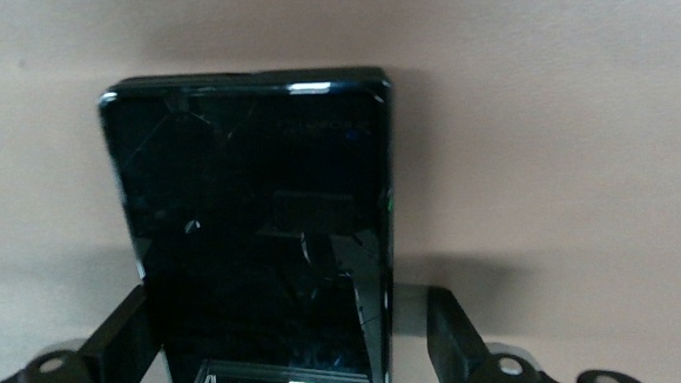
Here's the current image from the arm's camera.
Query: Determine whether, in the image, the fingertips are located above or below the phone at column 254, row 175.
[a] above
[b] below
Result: b
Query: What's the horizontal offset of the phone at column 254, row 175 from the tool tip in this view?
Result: left by 0.7 cm
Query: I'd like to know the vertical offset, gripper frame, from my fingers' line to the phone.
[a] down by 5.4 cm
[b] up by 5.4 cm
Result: b
